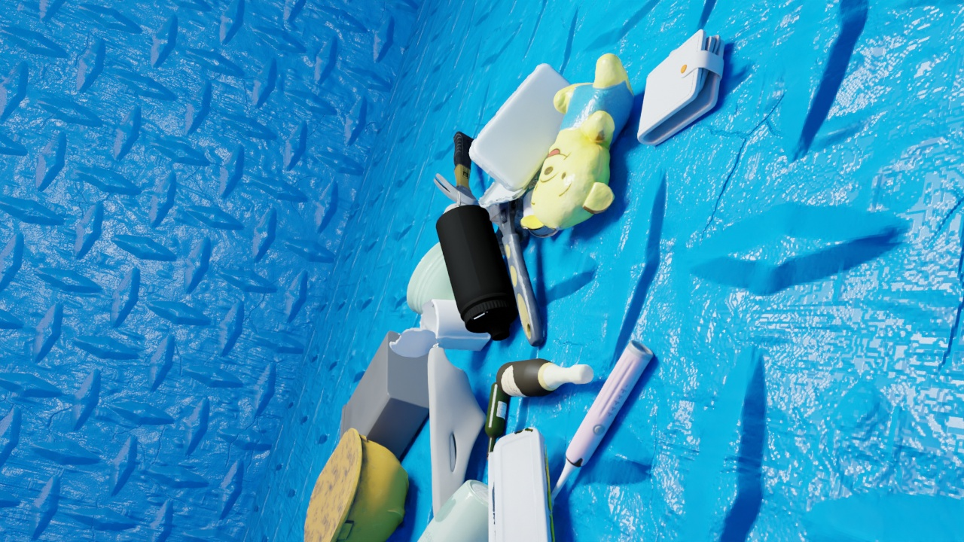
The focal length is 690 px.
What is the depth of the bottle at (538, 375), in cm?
81.3
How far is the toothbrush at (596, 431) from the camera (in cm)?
70.7
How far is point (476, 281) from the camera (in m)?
0.98
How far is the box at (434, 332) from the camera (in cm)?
105.1
